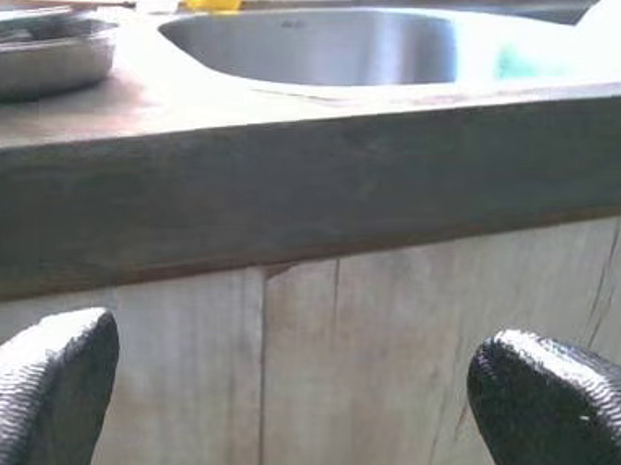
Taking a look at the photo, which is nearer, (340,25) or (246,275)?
(246,275)

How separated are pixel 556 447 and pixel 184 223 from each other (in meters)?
0.277

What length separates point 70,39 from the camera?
36.4cm

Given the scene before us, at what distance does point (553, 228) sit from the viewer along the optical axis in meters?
0.464

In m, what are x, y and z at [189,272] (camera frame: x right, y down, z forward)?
(-0.067, 0.022, 0.358)

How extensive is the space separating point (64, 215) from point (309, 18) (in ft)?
1.969

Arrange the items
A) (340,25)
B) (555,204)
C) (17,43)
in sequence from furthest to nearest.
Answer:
(340,25), (555,204), (17,43)

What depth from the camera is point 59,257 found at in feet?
1.052

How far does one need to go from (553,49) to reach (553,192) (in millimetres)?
386

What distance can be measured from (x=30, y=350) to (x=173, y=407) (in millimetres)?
349

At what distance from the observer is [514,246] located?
45.7cm

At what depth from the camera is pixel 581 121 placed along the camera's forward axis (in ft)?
1.343

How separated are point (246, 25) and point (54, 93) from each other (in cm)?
46.5

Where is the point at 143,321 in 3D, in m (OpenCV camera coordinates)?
(-0.096, 0.051, 0.370)

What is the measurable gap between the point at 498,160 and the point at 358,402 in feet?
0.635

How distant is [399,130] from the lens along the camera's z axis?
1.194 ft

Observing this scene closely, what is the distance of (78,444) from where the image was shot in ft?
0.262

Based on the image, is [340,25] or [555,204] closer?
[555,204]

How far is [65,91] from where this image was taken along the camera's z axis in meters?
0.389

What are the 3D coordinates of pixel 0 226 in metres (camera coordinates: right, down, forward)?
(-0.148, -0.003, 0.303)

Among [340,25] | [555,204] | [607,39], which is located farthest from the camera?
[340,25]

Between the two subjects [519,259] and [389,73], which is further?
[389,73]

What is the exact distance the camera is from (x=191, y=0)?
79.1cm
